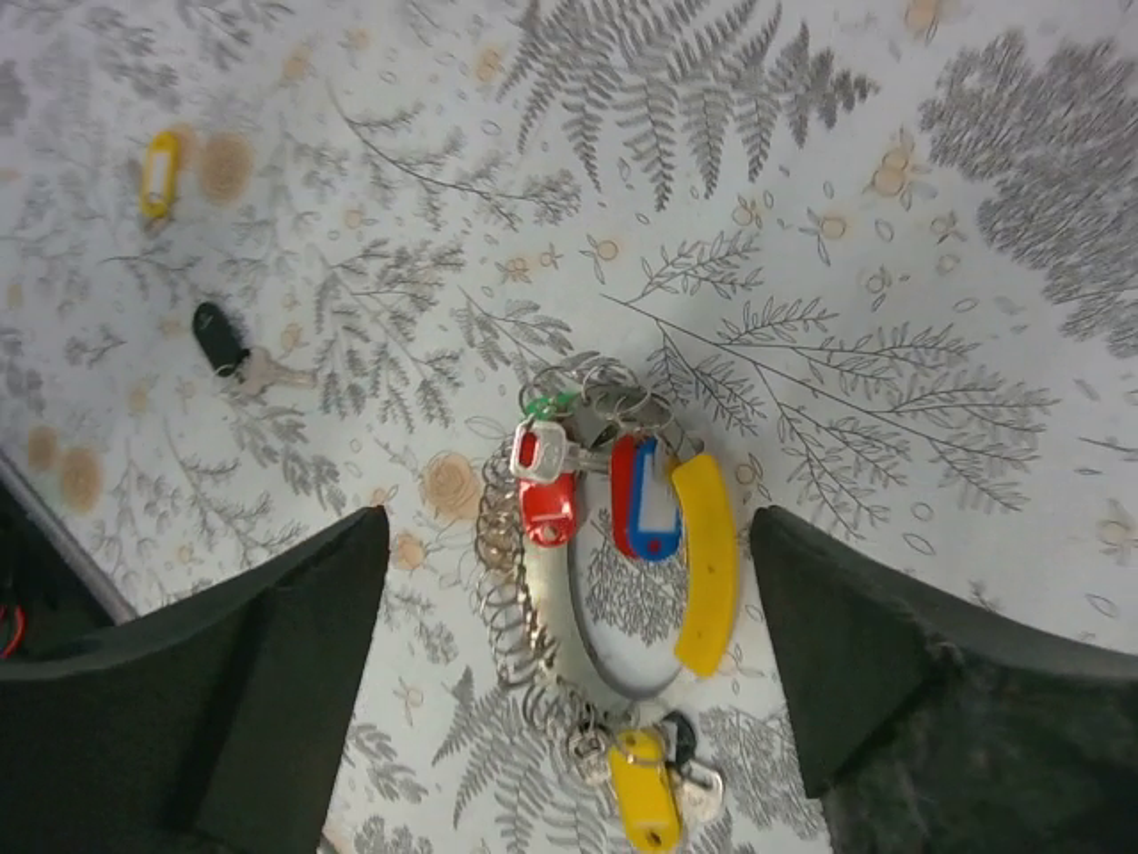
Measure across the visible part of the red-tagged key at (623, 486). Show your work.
Actual size: about 4.6 cm
Endpoints: (623, 436), (623, 554)
Size in pixels = 554 - 436 = 118 px
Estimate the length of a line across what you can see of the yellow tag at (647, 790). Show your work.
Actual size: about 2.1 cm
Endpoints: (618, 797), (670, 786)
Size in pixels = sqrt((670 - 618)^2 + (797 - 786)^2) = 53 px
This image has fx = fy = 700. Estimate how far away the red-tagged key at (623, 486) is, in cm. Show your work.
Depth = focal length * actual size / size in pixels = 700 * 4.6 / 118 = 27.3 cm
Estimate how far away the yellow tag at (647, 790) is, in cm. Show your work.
Depth = focal length * actual size / size in pixels = 700 * 2.1 / 53 = 27.7 cm
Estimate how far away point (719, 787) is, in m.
0.264
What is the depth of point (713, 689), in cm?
26.7
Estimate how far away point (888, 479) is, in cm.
24.6
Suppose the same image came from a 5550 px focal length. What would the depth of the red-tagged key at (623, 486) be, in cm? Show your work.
Depth = focal length * actual size / size in pixels = 5550 * 4.6 / 118 = 216.4 cm
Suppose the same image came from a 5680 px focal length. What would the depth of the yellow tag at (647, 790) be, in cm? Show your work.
Depth = focal length * actual size / size in pixels = 5680 * 2.1 / 53 = 225.1 cm
